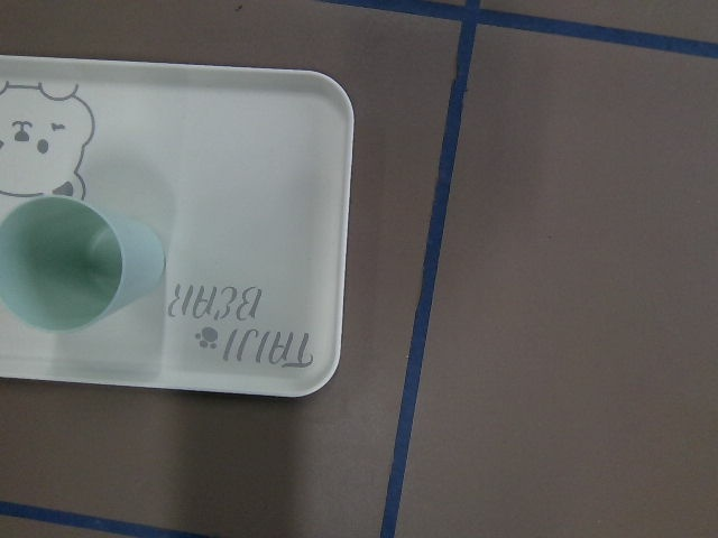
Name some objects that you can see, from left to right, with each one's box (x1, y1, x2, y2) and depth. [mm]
- light green cup: [0, 196, 165, 332]; 343 mm
- white tray: [0, 56, 353, 397]; 362 mm

